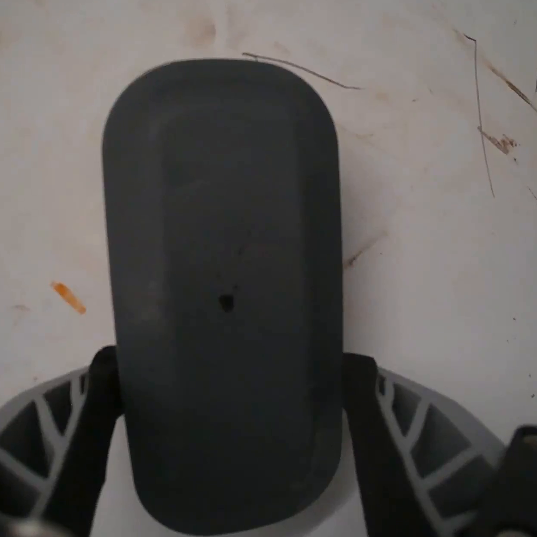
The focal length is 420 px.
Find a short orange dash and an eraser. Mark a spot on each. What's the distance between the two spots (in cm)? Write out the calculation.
Short orange dash: at (67, 296), depth: about 11.6 cm
Eraser: at (223, 248), depth: about 9.6 cm
Offset across the image: about 4.6 cm
Depth offset = 11.6 - 9.6 = 2.0 cm
Straight-line distance = sqrt(offset across the image^2 + depth offset^2) = sqrt(4.6^2 + 2.0^2) = 5.0 cm
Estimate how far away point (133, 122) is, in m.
0.092
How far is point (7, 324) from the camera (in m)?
0.113
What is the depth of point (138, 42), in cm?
11.1
